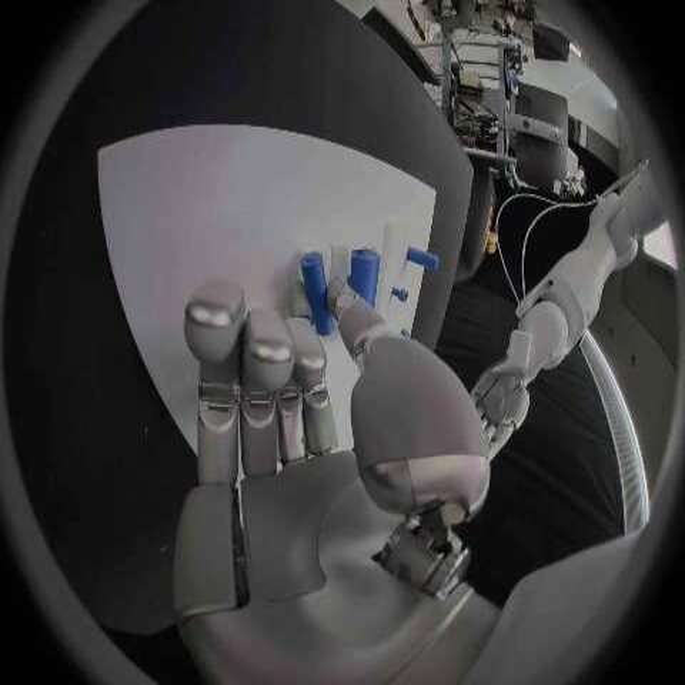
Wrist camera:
### Give me the range from the camera to the cylinder at (366,270). Use millimetres.
147

### Estimate depth: point (380,193). Use millimetres.
165

### Report the depth value at point (220,161). Use millimetres.
71

### is point (317,264) more distant from the lens than point (203,269)
Yes or no?
Yes.

### Would point (410,140) be farther from the viewpoint than point (231,161)? Yes or no?
Yes.

### Could you estimate how far point (454,180) is from the camera (millimetres)?
318

